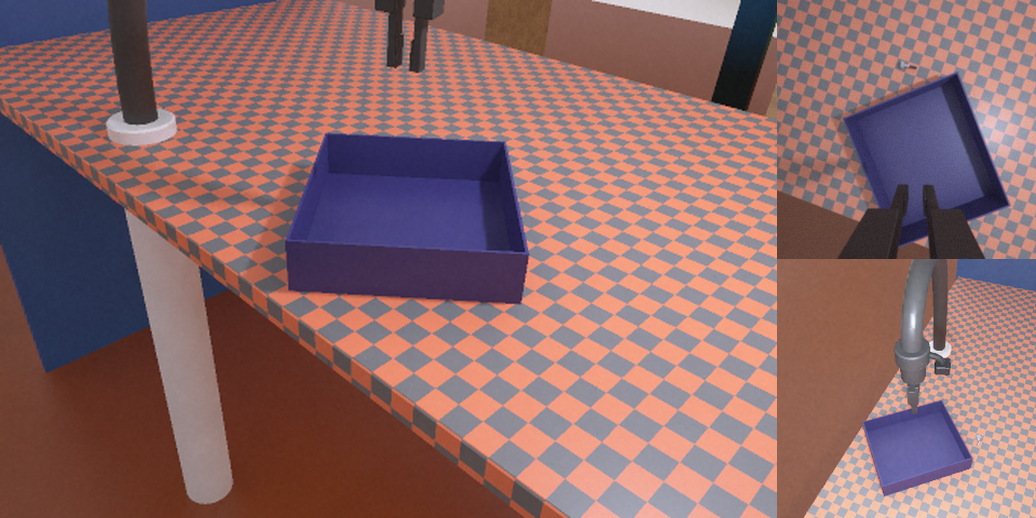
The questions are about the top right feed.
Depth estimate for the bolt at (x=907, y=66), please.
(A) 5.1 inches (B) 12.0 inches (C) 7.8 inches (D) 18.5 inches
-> B
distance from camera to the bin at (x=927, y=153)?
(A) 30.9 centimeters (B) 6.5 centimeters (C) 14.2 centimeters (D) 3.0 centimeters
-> A
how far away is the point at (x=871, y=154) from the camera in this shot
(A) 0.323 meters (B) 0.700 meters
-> A
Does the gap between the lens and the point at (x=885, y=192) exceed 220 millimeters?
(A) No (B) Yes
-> B
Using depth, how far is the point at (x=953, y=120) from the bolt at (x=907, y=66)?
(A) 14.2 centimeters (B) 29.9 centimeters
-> A
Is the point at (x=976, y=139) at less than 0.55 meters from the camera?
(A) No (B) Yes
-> B
